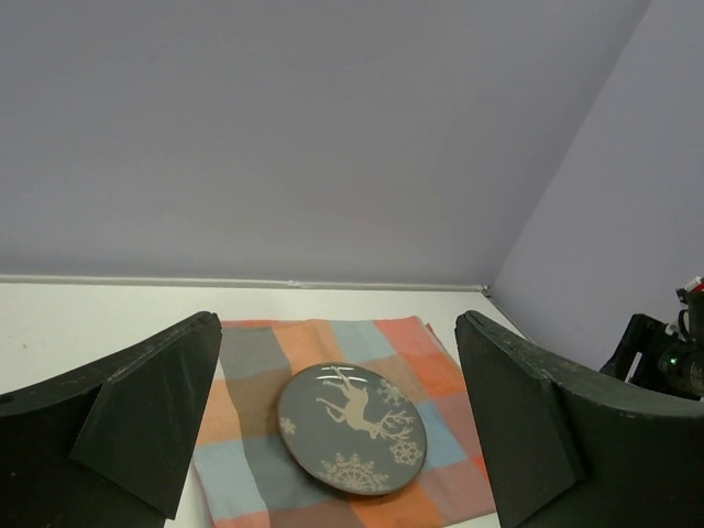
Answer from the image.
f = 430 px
From the lens, the spot at (x=50, y=161) is about 23 inches away.
The estimated depth of the spot at (x=240, y=81) from the camera is 24 inches.
Along the camera's viewing axis, the spot at (x=94, y=64) is 21 inches out.
Between the spot at (x=454, y=403) and the spot at (x=645, y=129), the one closer to the camera is the spot at (x=454, y=403).
